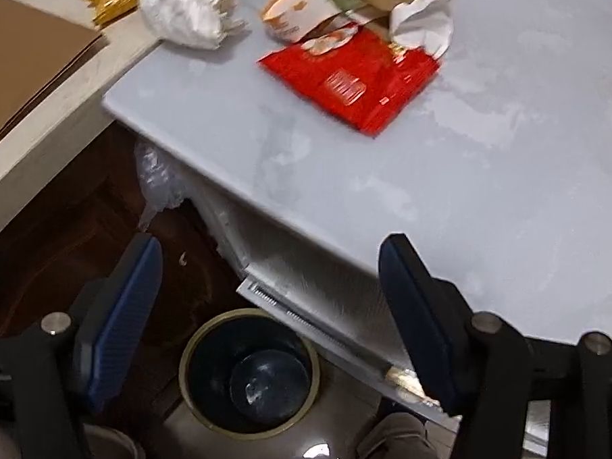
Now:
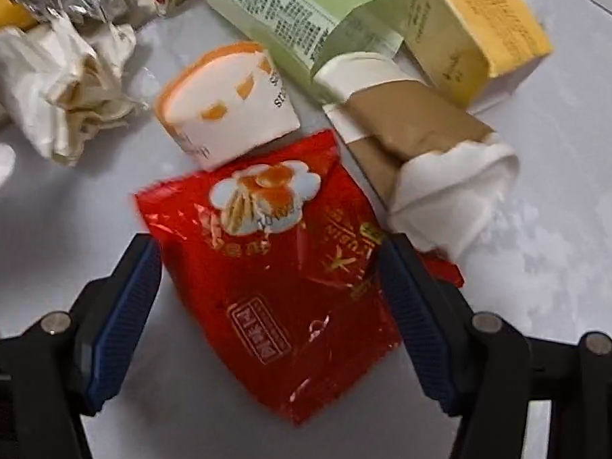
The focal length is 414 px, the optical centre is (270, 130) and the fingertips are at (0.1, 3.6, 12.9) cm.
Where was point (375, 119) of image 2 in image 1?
[374, 2]
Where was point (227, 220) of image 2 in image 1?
[315, 50]
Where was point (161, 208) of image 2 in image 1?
[275, 59]
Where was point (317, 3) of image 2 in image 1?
out of view
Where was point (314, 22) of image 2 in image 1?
out of view
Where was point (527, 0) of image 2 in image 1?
out of view
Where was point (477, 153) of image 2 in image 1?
[424, 0]
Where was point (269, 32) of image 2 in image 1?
out of view
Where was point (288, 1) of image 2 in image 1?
out of view
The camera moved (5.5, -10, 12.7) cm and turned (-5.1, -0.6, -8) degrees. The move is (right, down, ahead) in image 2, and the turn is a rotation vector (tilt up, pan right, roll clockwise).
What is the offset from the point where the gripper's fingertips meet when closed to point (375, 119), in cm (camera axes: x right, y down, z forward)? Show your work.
Same point in image 1: (374, 2)
Lens distortion: too large to triangulate
Estimated depth ≈ 14.0 cm
Right of the camera = (x - centre x) × depth / focal length = (375 - 270) × 14.0 / 414 = 3.6 cm
Down from the camera = (y - centre y) × depth / focal length = (119 - 130) × 14.0 / 414 = -0.4 cm
Offset = (right, down, depth) - fingertips = (3.6, -0.4, 14.0) - (0.1, 3.6, 12.9) = (3.5, -4.0, 1.1) cm
Between the fingers? no
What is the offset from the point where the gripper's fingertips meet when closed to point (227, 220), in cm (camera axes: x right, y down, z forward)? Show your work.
Same point in image 1: (315, 50)
Lens distortion: small
Corrected for the turn = (315, 50) rotated by (5.1, 0.6, 8) degrees = (334, 19)
Disparity in y = 19 - 220 = -201 px
Pixels from centre = 19 - 130 = -111 px
Depth = (focal length × move down - pixels from centre × move ahead) / disparity = (414 × (-10) - (-111) × 12.7) / (-201) = (-4140 - (-1409.7)) / (-201) = -2730.3 / (-201) = 13.6 cm
Right of the camera = (x - centre x) × depth / focal length = (227 - 270) × 13.6 / 414 = -1.4 cm
Down from the camera = (y - centre y) × depth / focal length = (220 - 130) × 13.6 / 414 = 3.0 cm
Offset = (right, down, depth) - fingertips = (-1.4, 3.0, 13.6) - (0.1, 3.6, 12.9) = (-1.5, -0.6, 0.7) cm
Between the fingers? maybe
